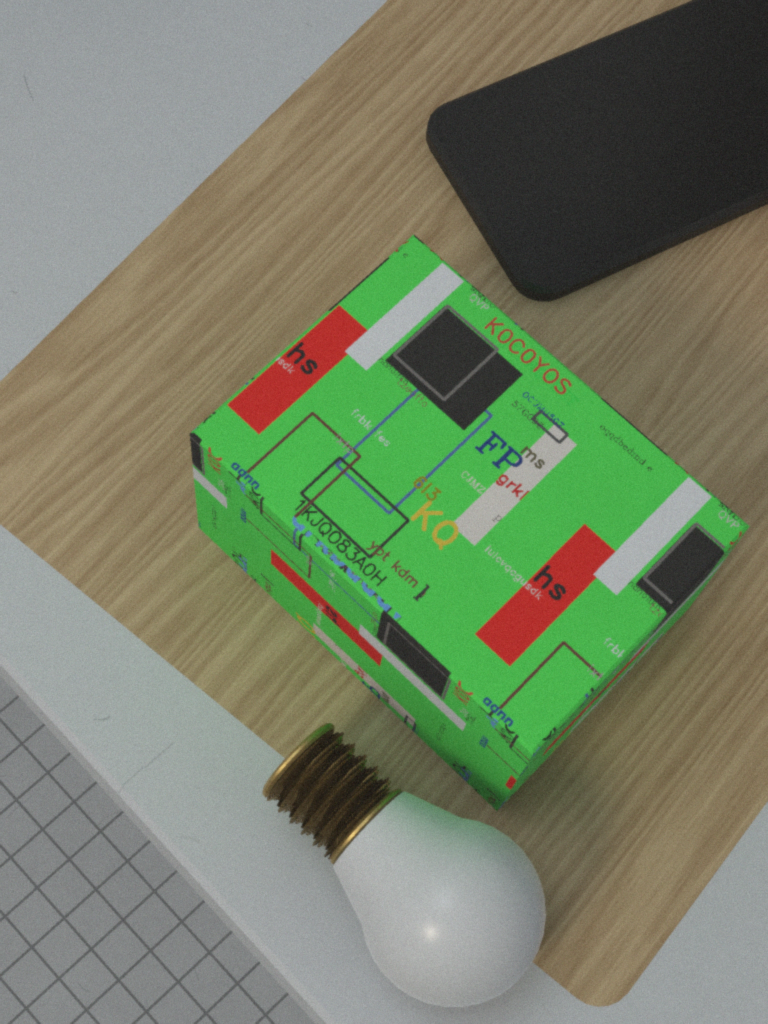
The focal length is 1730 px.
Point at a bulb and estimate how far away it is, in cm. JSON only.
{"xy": [416, 876], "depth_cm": 41.0}
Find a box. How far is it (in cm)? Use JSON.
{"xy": [456, 516], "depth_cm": 41.7}
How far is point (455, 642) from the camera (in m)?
0.41
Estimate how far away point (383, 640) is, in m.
0.42
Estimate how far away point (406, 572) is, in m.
0.41
